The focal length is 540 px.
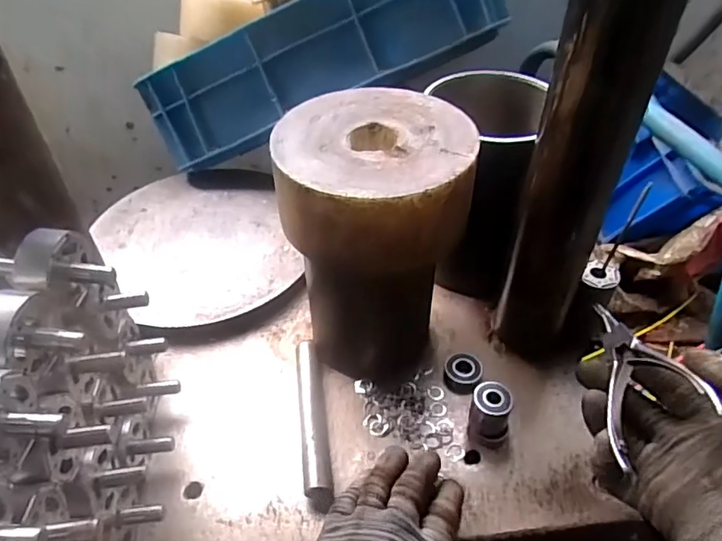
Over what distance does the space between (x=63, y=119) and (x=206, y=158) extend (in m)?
0.420

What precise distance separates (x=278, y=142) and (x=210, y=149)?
31.4cm

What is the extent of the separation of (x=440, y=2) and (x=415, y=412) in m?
0.441

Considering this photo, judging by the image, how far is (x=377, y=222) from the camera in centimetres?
34.9

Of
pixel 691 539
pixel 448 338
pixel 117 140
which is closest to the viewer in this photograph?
pixel 691 539

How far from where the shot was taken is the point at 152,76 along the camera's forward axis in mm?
633

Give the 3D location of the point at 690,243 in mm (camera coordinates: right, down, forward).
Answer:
(381, -32, 629)

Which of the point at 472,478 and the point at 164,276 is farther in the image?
the point at 164,276

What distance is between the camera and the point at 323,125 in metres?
0.400

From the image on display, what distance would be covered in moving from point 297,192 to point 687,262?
19.46 inches

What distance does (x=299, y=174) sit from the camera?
0.355 m

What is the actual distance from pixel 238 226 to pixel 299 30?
231 mm

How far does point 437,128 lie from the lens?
1.291ft

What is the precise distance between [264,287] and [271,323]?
3.9 centimetres

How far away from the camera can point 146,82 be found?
25.10 inches

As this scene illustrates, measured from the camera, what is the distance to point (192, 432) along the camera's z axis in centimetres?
47.0

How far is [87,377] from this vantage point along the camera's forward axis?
1.186 ft

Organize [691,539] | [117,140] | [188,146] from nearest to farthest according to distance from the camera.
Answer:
1. [691,539]
2. [188,146]
3. [117,140]

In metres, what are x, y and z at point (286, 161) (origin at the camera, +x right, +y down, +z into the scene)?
(-0.050, -0.074, 0.368)

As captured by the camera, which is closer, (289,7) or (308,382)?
(308,382)

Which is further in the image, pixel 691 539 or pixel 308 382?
pixel 308 382

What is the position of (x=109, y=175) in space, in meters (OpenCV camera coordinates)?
(-0.462, -0.174, 0.998)

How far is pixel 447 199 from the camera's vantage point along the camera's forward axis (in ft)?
1.173
